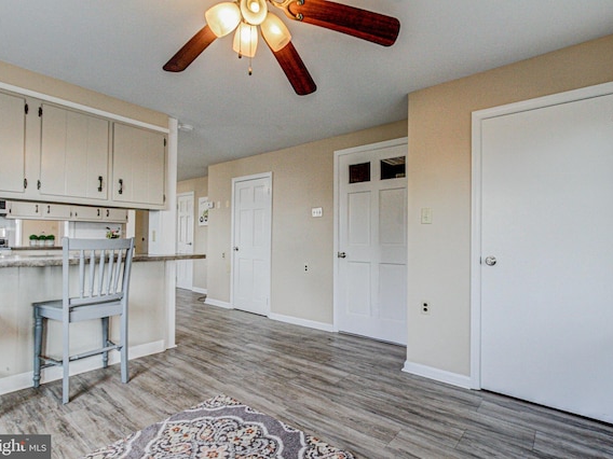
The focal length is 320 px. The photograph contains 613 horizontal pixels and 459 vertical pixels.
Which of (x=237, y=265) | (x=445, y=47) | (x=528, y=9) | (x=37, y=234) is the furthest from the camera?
(x=237, y=265)

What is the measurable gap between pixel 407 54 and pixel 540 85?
949 millimetres

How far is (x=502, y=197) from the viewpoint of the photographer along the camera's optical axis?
2.30 meters

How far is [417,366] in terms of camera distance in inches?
104

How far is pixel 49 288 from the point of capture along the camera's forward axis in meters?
2.60

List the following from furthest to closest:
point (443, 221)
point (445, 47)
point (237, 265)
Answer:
point (237, 265), point (443, 221), point (445, 47)

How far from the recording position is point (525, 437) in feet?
5.87

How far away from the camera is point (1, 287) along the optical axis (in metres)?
2.39

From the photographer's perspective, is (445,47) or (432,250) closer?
(445,47)

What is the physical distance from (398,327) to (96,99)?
11.7ft

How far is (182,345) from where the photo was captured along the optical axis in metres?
3.41

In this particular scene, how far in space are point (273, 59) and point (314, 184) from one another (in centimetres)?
202

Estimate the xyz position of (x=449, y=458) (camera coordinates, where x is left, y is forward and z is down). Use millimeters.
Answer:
(-745, 1636, 1192)

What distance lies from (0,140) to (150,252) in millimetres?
1439

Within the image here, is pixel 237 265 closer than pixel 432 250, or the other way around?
pixel 432 250

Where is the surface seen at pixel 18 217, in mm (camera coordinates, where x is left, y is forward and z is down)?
(2552, 2991, -110)

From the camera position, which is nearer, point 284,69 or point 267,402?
point 284,69

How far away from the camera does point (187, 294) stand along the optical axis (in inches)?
249

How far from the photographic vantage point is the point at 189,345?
341 cm

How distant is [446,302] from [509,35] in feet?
6.19

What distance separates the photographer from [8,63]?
2.40 meters

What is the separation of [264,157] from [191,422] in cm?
360

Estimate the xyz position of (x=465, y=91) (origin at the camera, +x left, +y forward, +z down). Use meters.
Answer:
(-1.25, 2.47, -1.09)
